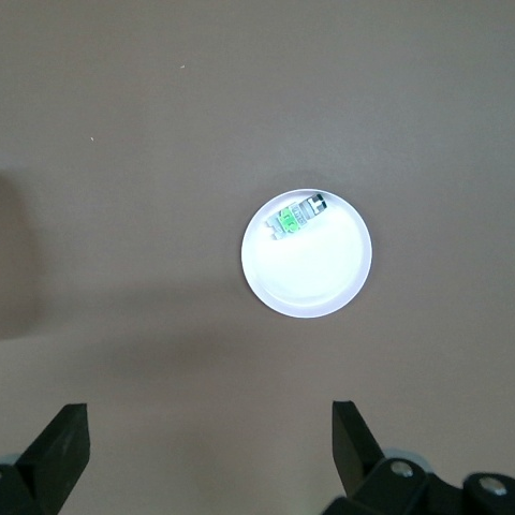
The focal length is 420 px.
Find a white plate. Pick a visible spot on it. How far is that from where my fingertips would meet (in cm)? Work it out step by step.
Where the fingertips would meet: pixel (210, 410), depth ≈ 16.4 cm
White plate: pixel (305, 274), depth ≈ 60.9 cm
Forward = object depth - fingertip depth = 60.9 - 16.4 = 44.5 cm
Right of the fingertips ≈ 11.0 cm
Down from the fingertips ≈ -3.8 cm
Straight-line distance = √(forward² + right² + down²) = √(44.5² + 11.0² + (-3.8)²) = 46.0 cm
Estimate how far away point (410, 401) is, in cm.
62.3
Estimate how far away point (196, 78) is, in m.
0.590
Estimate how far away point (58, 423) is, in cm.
13.4
